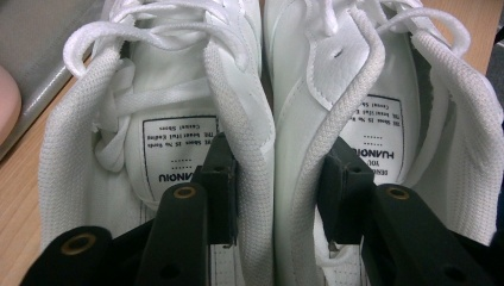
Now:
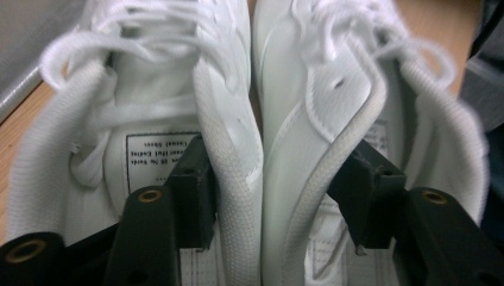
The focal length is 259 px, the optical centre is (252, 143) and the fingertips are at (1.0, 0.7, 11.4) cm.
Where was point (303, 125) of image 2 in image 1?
[304, 97]
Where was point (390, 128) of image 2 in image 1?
[404, 104]
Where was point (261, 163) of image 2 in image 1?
[273, 135]
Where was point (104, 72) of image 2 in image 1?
[119, 58]
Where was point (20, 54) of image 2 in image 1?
[50, 55]
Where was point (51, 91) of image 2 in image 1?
[74, 79]
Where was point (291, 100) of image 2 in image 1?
[295, 76]
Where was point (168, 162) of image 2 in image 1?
[181, 144]
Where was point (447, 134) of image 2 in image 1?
[461, 102]
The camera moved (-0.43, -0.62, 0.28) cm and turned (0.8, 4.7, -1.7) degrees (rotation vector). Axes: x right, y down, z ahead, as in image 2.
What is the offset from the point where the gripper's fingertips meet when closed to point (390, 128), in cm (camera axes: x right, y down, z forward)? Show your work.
Same point in image 1: (404, 104)
Lens distortion: small, but the shift is too small to rely on once the turn is undone
Depth by eye ≈ 15.6 cm
Right of the camera = (x - centre x) · depth / focal length = (390 - 252) · 15.6 / 259 = 8.3 cm
Down from the camera = (y - centre y) · depth / focal length = (128 - 143) · 15.6 / 259 = -0.9 cm
From the fingertips = (right, down, depth) - fingertips = (8.3, -0.9, 15.6) - (1.0, 0.7, 11.4) = (7.3, -1.6, 4.2) cm
Between the fingers? no
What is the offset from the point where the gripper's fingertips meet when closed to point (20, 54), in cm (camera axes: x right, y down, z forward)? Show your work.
Same point in image 1: (50, 55)
Lens distortion: small
Corrected for the turn = (50, 55) rotated by (-0.8, -4.7, 1.7) degrees = (18, 46)
Shift in y = 46 - 54 = -8 px, too small to triangulate
Depth by eye ≈ 17.0 cm
Right of the camera = (x - centre x) · depth / focal length = (20 - 252) · 17.0 / 259 = -15.2 cm
Down from the camera = (y - centre y) · depth / focal length = (54 - 143) · 17.0 / 259 = -5.8 cm
From the fingertips = (right, down, depth) - fingertips = (-15.2, -5.8, 17.0) - (1.0, 0.7, 11.4) = (-16.2, -6.5, 5.6) cm
Between the fingers? no
